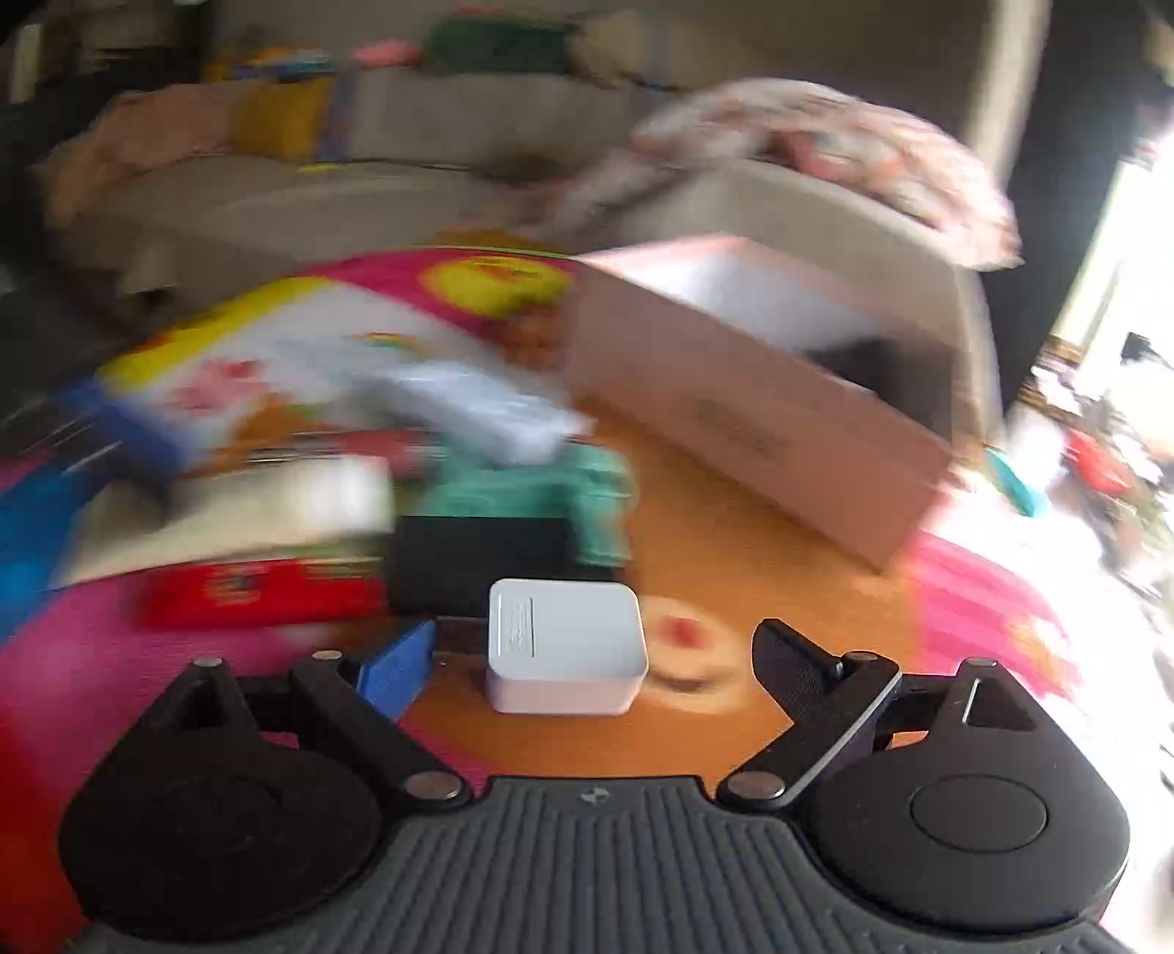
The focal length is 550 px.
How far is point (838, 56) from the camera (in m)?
0.735
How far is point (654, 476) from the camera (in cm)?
24.1
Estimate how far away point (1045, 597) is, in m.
0.232
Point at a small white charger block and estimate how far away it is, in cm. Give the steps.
Location: (566, 652)
Edges: (487, 646), (647, 650)
Size in the image = sqrt((647 - 487)**2 + (650 - 646)**2) = 160 px
Real size ~ 3.5 cm
Distance from the camera = focal length * real size / size in the image = 550 * 3.5 / 160 = 12.0 cm
